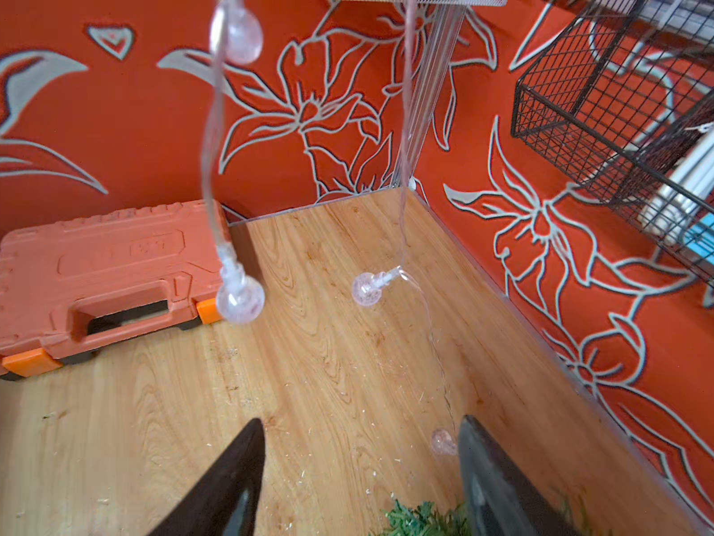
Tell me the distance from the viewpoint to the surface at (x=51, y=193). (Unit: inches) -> 16.8 inches.
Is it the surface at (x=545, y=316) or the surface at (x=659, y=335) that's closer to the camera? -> The surface at (x=659, y=335).
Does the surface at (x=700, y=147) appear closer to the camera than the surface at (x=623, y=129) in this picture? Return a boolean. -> True
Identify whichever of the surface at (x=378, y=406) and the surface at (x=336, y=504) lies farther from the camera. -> The surface at (x=378, y=406).
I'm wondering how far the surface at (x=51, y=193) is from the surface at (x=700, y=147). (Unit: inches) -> 28.1 inches.
